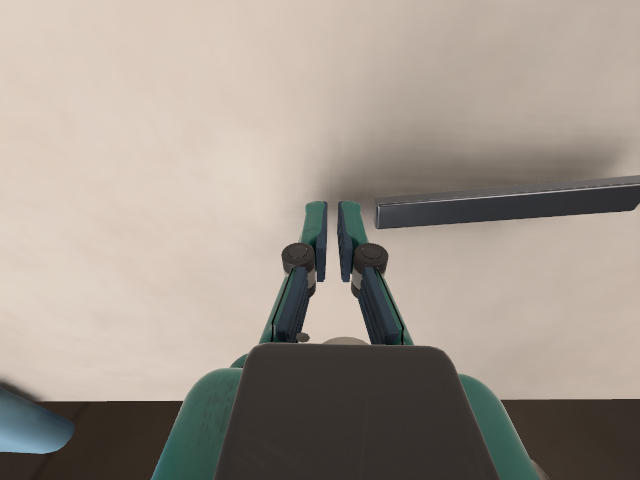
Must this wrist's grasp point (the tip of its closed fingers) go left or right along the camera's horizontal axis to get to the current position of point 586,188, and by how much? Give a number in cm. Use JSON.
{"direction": "right", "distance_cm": 13.0}

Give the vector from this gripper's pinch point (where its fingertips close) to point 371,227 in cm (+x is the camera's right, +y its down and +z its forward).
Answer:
(3.1, -0.4, 3.6)

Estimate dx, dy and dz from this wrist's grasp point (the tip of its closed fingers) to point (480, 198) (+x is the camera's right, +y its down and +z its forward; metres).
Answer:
(0.079, -0.017, -0.012)

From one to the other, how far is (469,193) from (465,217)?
0.014 metres

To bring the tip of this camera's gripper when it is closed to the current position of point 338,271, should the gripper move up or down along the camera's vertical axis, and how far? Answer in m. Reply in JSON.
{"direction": "down", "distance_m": 0.033}

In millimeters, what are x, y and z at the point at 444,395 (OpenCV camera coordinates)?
(16, 20, 30)

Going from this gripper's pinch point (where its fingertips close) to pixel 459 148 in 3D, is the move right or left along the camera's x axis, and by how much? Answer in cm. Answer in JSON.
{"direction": "right", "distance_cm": 7.4}

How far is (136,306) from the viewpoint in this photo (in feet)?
0.806

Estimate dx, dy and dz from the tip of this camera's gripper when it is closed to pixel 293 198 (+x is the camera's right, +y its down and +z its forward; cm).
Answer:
(-2.6, -2.3, 2.3)

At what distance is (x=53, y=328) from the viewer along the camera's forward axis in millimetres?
280

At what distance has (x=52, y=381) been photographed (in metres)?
0.391

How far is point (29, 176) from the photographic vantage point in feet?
0.509

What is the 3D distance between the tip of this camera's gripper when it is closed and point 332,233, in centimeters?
4.1

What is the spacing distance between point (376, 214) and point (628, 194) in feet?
0.423

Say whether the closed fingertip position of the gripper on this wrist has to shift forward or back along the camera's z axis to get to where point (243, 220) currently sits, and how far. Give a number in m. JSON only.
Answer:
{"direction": "forward", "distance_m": 0.036}

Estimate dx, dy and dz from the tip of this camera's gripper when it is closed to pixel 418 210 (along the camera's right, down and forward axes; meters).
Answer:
(0.048, -0.011, -0.006)

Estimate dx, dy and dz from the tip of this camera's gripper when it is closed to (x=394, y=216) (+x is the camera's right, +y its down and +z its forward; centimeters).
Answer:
(3.5, -0.8, -0.3)

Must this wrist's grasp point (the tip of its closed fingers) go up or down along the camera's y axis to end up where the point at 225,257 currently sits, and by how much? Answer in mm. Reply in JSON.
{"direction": "down", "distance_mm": 20}

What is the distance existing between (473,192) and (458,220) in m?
0.017

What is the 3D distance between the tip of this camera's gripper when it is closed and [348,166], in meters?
0.043
